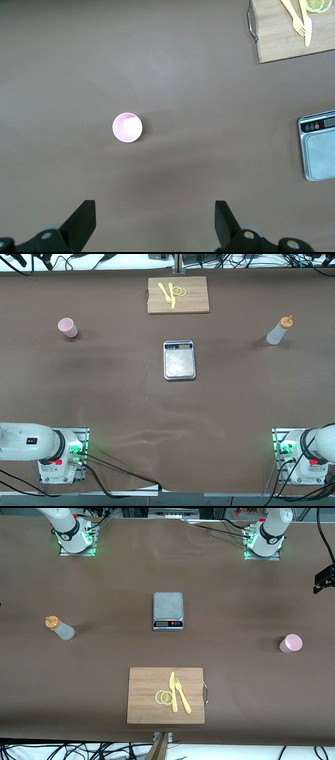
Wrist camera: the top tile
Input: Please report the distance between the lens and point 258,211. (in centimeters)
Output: Roughly 64.4 centimeters.
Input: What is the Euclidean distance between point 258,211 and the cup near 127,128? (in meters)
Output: Around 0.489 meters.
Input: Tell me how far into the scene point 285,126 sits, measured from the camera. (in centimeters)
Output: About 61.4 centimeters from the camera.
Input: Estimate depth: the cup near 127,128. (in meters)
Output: 0.595 meters from the camera.
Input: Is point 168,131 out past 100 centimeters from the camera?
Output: No.
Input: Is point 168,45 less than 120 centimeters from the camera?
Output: Yes.
